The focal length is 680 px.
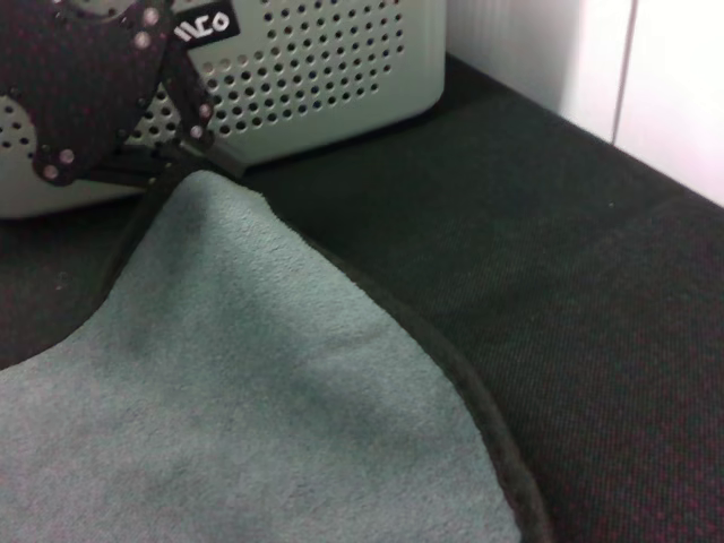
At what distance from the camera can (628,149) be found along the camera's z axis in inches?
18.64

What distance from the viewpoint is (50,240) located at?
1.353 ft

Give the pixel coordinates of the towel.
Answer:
(227, 396)

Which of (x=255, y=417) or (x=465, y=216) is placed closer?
(x=255, y=417)

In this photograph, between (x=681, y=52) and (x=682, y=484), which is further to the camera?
(x=681, y=52)

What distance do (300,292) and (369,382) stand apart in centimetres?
6.2

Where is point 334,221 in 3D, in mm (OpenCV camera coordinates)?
(-21, -31, 404)

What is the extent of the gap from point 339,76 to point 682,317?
24.3 centimetres

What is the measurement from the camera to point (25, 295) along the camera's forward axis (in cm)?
37.7

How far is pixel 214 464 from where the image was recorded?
280 mm

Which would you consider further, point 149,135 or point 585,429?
point 149,135

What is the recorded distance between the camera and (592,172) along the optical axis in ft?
1.38

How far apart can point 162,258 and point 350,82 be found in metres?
0.16

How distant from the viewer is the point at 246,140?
1.424ft

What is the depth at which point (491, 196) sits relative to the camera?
1.347 ft

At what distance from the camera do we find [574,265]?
359mm

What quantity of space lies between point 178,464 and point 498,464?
129mm

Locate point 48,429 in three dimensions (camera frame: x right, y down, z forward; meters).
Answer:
(-0.139, 0.067, 0.299)
